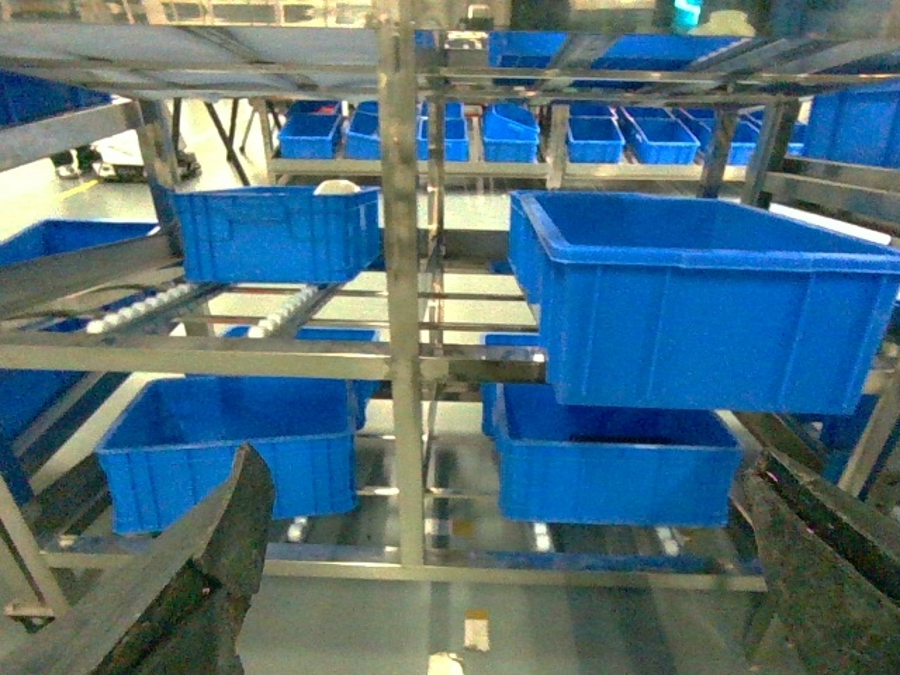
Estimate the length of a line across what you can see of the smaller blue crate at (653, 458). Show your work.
Real span ≈ 41.9 cm
Edge pixels: (499, 452), (738, 462)
Apparent span = √((738 - 499)² + (462 - 452)²) = 239 px
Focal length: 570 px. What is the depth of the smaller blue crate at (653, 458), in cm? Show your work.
Distance = focal length · real span / apparent span = 570 · 41.9 / 239 = 99.9 cm
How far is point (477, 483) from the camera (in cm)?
146.5
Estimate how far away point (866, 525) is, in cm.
8.0
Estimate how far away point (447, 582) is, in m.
1.24
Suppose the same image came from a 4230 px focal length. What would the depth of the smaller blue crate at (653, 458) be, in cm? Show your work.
Distance = focal length · real span / apparent span = 4230 · 41.9 / 239 = 741.6 cm
